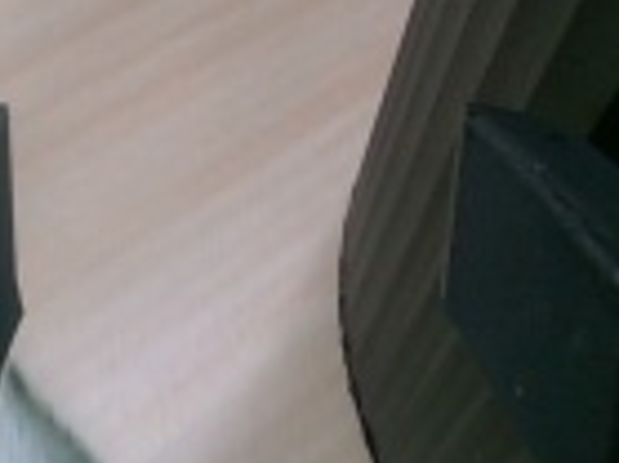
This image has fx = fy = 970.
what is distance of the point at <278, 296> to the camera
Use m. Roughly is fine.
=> 0.20
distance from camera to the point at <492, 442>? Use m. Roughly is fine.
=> 0.14
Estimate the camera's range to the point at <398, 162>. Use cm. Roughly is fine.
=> 16
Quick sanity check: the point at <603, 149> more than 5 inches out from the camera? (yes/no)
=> No
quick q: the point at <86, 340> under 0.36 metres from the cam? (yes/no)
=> Yes
